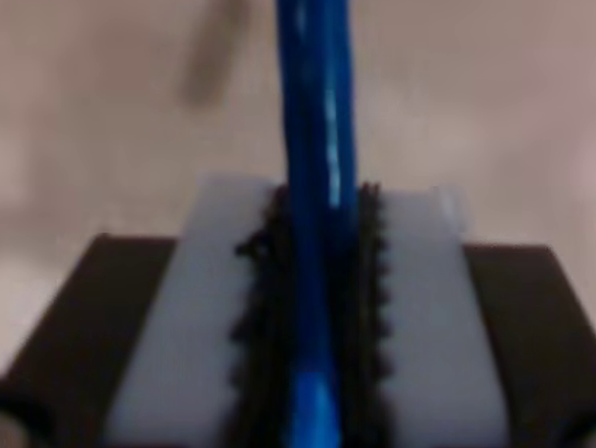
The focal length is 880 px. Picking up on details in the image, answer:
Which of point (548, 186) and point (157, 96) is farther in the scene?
point (548, 186)

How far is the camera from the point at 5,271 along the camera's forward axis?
1.017ft

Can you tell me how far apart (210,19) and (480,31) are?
0.284 feet

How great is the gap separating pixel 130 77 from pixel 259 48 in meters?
0.039

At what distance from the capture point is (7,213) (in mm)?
292

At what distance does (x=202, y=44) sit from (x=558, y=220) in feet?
0.548

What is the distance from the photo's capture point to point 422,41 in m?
0.278

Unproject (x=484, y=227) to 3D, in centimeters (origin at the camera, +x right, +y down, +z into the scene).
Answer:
(7.3, 0.1, 34.5)

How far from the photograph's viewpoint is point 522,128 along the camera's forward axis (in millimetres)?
311

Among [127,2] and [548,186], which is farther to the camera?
[548,186]

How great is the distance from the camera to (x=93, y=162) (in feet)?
0.932

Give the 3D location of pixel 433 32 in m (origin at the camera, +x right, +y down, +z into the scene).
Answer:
(0.043, -0.060, 0.276)

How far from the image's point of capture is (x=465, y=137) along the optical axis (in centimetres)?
31.0

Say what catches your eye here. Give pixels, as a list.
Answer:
- cable (308, 35)

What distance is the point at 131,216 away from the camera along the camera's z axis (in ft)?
0.989

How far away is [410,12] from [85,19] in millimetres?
96

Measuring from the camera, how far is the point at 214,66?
10.45 inches
